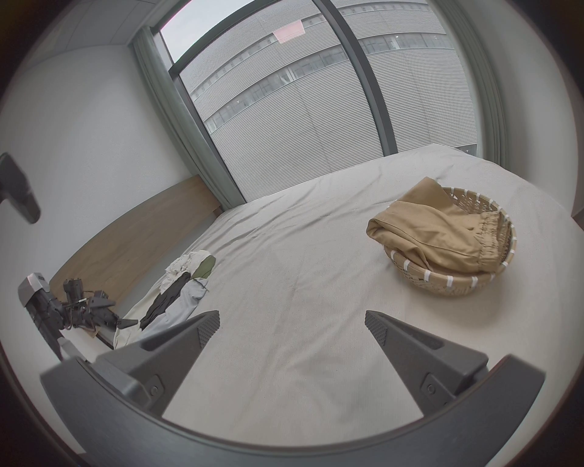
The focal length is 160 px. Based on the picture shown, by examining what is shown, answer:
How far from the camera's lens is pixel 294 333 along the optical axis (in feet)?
0.90

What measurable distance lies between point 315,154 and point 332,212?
85.0 centimetres

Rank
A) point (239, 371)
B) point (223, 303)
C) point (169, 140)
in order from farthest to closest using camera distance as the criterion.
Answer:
point (169, 140), point (223, 303), point (239, 371)

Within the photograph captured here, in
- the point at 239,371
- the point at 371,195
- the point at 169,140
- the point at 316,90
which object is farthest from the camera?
the point at 169,140

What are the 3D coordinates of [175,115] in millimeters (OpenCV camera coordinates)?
(-1018, -1045, 981)

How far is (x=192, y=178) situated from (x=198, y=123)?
52.9cm

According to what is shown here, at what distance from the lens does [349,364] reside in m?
0.19

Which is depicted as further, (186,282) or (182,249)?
(182,249)

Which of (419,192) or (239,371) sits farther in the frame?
(419,192)

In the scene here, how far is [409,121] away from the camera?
811 mm

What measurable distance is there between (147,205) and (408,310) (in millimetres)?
1455

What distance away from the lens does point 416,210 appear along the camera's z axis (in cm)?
24.7

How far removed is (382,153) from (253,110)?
1.12 metres

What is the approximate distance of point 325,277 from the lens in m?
0.36

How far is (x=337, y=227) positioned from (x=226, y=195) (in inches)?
50.46

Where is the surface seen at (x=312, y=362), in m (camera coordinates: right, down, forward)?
(0.035, 0.211, 0.214)

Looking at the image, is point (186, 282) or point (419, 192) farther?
point (186, 282)

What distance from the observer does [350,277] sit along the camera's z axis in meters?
0.33

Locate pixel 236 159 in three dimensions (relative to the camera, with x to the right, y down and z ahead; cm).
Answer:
(-52.7, -71.5, 137.8)

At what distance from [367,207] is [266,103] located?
1.20 m

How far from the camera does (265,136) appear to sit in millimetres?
1211

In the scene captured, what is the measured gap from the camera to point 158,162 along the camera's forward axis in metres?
1.04

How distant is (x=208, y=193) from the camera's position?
1.43 metres
